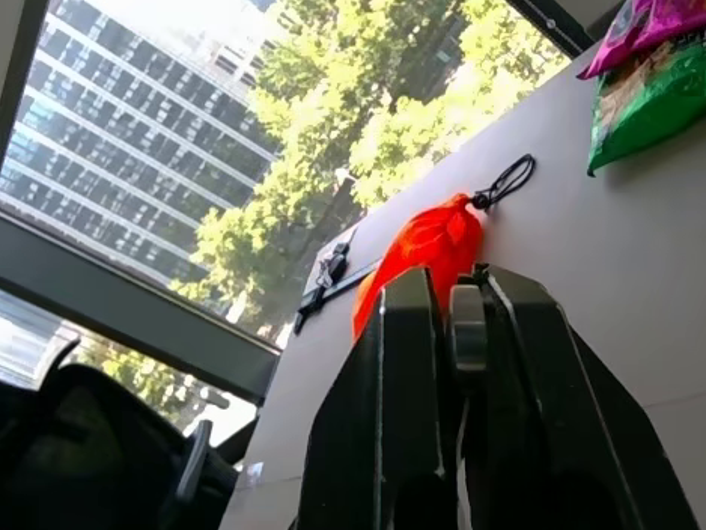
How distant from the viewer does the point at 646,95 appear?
1.364 ft

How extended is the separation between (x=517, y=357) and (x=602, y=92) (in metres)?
0.485

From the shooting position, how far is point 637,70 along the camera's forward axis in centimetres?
44.0

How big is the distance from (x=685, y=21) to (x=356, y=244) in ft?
1.813

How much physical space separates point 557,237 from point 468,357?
1.430 feet

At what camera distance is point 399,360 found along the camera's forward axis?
0.070m

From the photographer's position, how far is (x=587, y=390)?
66 millimetres

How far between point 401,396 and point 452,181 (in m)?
0.667

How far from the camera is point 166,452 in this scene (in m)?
1.298

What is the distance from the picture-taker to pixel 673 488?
0.059 metres

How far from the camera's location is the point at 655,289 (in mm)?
364

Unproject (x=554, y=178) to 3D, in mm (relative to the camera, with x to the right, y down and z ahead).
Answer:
(181, -76, 524)

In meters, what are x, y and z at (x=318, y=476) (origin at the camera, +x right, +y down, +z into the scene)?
(-0.003, 0.022, 0.063)

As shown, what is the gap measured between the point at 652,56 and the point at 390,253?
28.3 centimetres

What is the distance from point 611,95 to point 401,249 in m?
0.229

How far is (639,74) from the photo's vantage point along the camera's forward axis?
17.09 inches

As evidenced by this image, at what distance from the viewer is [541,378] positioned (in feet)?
0.215

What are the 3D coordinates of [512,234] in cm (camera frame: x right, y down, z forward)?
(14.6, -2.7, 53.8)
